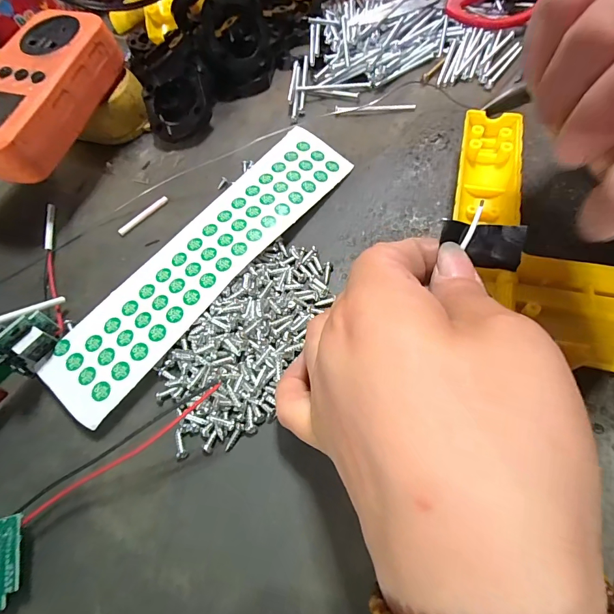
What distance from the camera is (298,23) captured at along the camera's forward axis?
336 millimetres

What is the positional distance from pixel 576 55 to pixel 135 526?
25.0 cm

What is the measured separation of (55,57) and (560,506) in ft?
1.103

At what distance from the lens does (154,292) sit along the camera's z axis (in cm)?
21.0

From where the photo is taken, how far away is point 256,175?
0.242 metres

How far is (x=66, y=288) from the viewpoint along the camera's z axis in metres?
0.242

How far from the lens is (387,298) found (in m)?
0.099

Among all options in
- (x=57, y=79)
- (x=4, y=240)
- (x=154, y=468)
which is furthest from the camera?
(x=4, y=240)

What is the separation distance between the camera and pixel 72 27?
248 mm

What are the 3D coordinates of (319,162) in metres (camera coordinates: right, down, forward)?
(0.008, -0.099, 0.246)

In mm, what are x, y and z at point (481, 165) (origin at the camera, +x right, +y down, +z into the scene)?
(107, -87, 218)

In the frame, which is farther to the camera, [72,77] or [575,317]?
[72,77]

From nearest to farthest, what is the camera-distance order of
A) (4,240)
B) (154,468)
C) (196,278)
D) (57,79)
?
(154,468), (196,278), (57,79), (4,240)

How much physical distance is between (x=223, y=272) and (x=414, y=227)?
0.391 feet

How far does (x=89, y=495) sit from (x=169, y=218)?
0.171 metres

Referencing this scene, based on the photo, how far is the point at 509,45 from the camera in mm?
296

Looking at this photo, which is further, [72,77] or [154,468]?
[72,77]

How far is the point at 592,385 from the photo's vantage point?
0.171 m

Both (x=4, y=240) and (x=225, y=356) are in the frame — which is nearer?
(x=225, y=356)

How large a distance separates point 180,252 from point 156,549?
15.1cm

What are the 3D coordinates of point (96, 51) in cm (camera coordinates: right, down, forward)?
(-14.5, -17.7, 25.0)

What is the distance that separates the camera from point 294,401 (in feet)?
0.506
